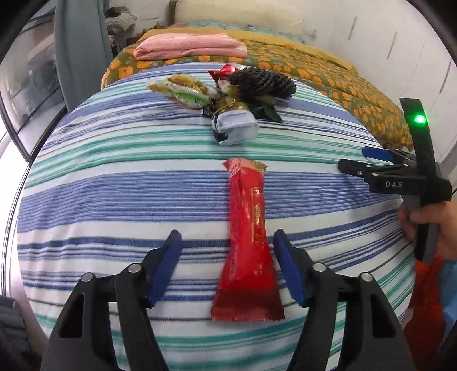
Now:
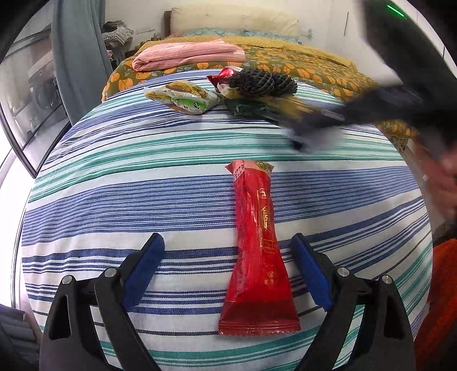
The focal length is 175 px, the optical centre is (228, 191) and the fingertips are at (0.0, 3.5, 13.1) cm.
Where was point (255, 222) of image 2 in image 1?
[249, 217]
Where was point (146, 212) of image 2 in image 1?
[144, 203]
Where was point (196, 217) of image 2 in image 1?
[192, 209]
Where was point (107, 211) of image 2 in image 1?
[106, 199]
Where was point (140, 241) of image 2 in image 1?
[137, 230]
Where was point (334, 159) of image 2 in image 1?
[326, 162]
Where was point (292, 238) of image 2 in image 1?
[275, 233]
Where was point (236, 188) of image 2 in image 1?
[231, 184]
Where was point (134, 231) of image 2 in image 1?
[132, 220]
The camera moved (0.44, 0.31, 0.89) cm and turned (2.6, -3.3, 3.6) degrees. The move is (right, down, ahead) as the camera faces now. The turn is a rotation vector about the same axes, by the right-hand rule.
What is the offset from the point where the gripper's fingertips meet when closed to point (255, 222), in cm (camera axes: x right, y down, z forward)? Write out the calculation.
Same point in image 1: (249, 217)
Lens distortion: small
Corrected for the turn = (249, 217) rotated by (-2.6, 3.3, -3.6) degrees = (261, 224)
Parallax in x = 261 - 255 = 6 px, too small to triangulate
Depth by eye ~ 9.9 cm
Right of the camera = (x - centre x) * depth / focal length = (255 - 228) * 9.9 / 175 = 1.5 cm
Down from the camera = (y - centre y) * depth / focal length = (222 - 191) * 9.9 / 175 = 1.8 cm
Offset = (right, down, depth) - fingertips = (1.5, 1.8, 9.9) - (0.0, 3.5, 13.1) = (1.5, -1.7, -3.2) cm
Would closing now pinch that exact spot? no
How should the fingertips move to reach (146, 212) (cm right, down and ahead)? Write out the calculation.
Same point in image 1: (144, 203)
Lens distortion: small
Corrected for the turn = (144, 203) rotated by (-2.6, 3.3, -3.6) degrees = (157, 215)
Parallax in x = 157 - 146 = 11 px
Pixels from centre = 157 - 228 = -71 px
Depth = (focal length * move right - pixels from centre * move ahead) / parallax = (175 * 0.44 - (-71) * 0.89) / 11 = (77 - (-63.19)) / 11 = 140.19 / 11 = 12.7 cm
Right of the camera ~ -6.5 cm
Down from the camera ~ 1.7 cm
Offset = (right, down, depth) - fingertips = (-6.5, 1.7, 12.7) - (0.0, 3.5, 13.1) = (-6.5, -1.8, -0.4) cm
Would closing now pinch that exact spot? no
